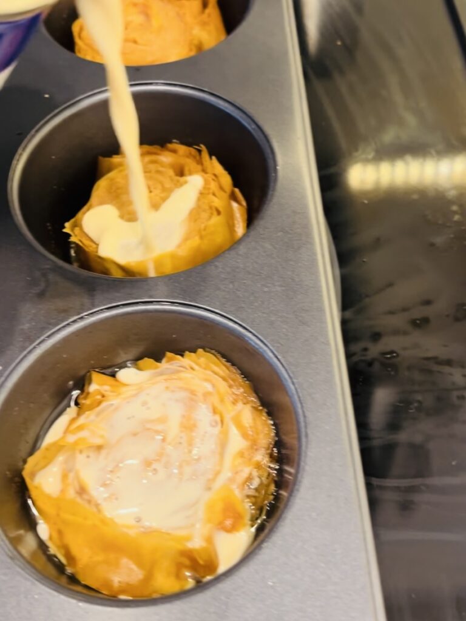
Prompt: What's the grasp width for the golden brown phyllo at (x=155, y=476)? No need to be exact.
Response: 56 mm

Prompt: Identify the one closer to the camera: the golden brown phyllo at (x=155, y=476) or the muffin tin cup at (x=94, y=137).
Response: the golden brown phyllo

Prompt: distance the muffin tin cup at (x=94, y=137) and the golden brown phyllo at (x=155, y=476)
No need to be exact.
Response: 99 mm

